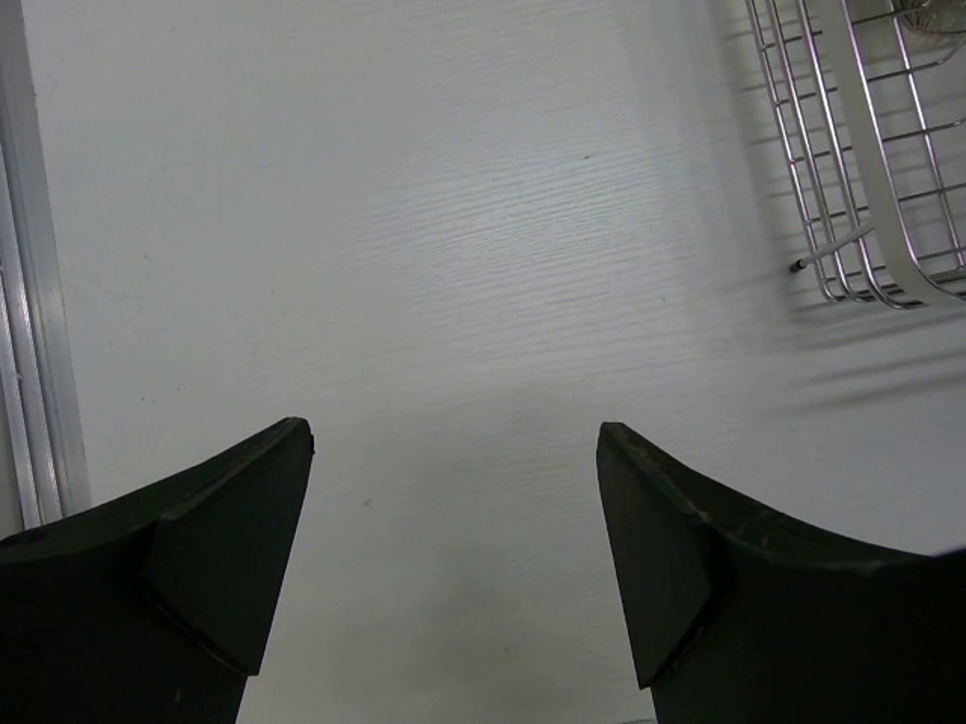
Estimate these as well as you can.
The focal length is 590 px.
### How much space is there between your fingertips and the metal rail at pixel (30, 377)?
I'd put it at 12.8 in.

